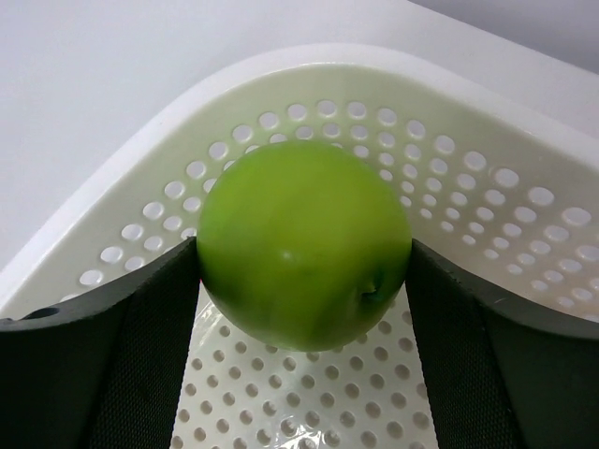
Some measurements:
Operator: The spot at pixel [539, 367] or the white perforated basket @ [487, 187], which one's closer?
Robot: The spot at pixel [539, 367], I think.
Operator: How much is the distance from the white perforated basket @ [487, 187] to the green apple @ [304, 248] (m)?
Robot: That's roughly 0.071 metres.
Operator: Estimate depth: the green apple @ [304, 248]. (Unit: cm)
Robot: Looks like 11.2 centimetres.
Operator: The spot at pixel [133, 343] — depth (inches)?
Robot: Around 3.5 inches.
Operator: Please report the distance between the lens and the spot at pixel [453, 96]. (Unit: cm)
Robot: 11.3 centimetres.
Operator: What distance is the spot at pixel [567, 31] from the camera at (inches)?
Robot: It's roughly 8.1 inches from the lens.
